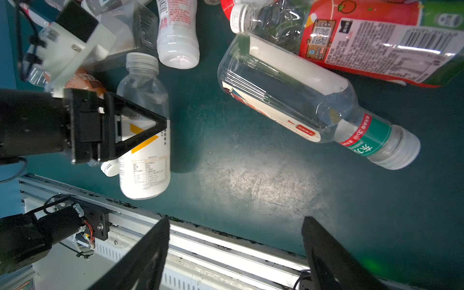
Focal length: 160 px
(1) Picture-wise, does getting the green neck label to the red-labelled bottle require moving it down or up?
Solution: up
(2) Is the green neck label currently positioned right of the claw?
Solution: Yes
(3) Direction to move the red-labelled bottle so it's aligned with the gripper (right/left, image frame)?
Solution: left
